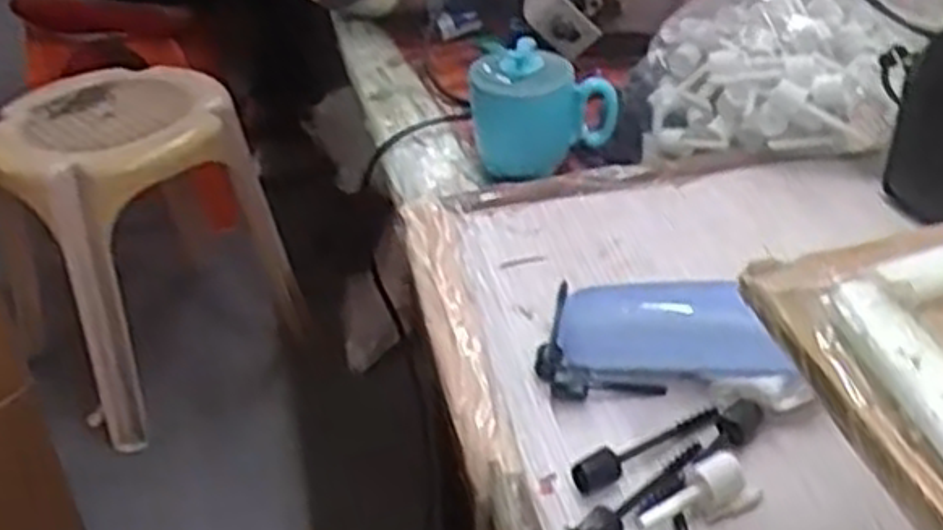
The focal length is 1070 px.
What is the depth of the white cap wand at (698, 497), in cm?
49.7
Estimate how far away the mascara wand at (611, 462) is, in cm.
52.5
